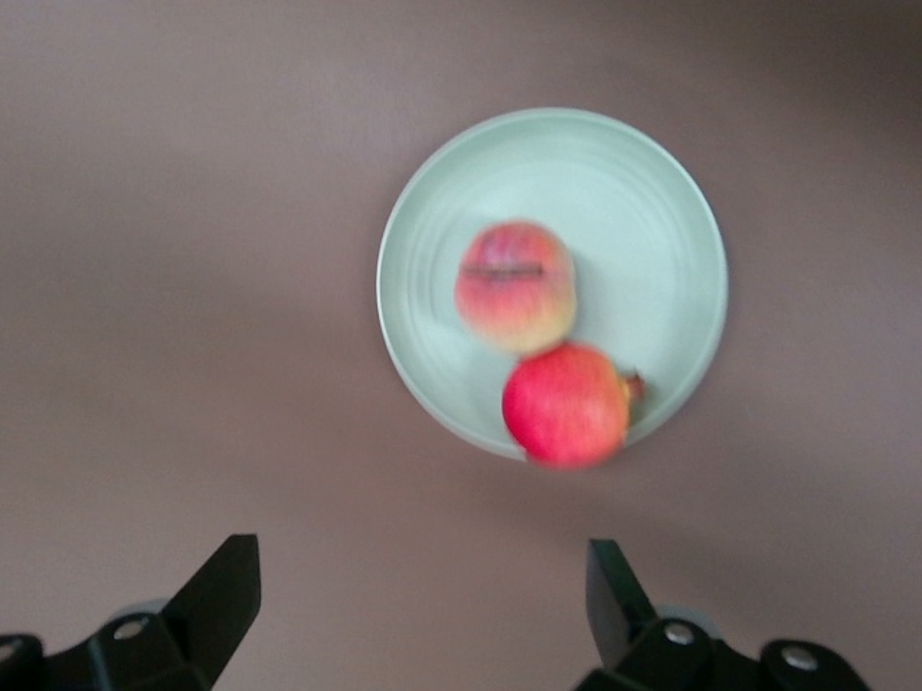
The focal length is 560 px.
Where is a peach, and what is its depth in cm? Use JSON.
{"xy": [513, 287], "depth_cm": 32.7}
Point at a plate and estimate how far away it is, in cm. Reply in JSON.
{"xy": [574, 172], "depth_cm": 37.4}
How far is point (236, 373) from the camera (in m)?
0.447
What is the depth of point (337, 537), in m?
0.455
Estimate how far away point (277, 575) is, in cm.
47.0
